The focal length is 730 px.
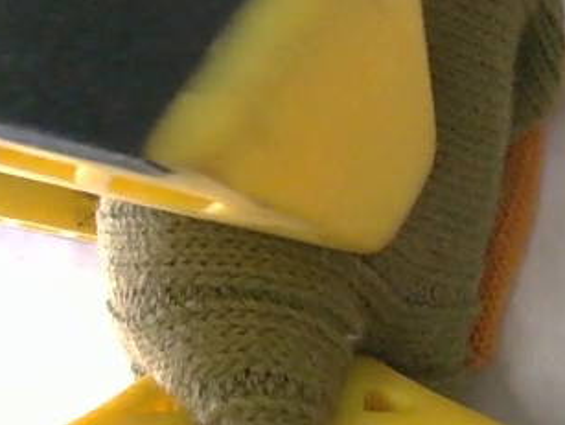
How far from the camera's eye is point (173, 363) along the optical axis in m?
0.075

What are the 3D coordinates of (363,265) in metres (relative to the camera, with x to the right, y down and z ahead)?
(0.009, 0.006, 0.083)

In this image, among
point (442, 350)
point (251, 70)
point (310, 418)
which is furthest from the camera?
point (442, 350)

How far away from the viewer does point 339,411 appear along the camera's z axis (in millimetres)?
82

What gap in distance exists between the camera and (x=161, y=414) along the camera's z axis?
0.079m

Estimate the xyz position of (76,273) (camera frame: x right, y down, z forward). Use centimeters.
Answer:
(-5.0, 1.5, 17.6)

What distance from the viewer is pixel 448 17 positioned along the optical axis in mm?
86

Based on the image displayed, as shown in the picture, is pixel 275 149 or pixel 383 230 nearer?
pixel 275 149

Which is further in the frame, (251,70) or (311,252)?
(311,252)

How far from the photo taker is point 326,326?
79 mm

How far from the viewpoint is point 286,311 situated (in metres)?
0.076

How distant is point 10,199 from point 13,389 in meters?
0.073

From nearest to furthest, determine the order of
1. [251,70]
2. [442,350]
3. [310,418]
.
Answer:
[251,70] → [310,418] → [442,350]

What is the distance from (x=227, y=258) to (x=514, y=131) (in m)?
0.052

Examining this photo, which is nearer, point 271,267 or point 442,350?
point 271,267

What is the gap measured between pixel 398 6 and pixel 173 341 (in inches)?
1.57

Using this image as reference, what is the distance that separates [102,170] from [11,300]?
150mm

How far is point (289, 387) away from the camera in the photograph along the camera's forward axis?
2.91 inches

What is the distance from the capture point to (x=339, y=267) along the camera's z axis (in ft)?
0.265

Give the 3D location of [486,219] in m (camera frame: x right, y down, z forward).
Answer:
(0.026, 0.001, 0.096)

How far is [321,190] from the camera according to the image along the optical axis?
6.4 centimetres

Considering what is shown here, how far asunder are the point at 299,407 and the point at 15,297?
13.7 cm

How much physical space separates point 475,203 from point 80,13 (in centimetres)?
6.0
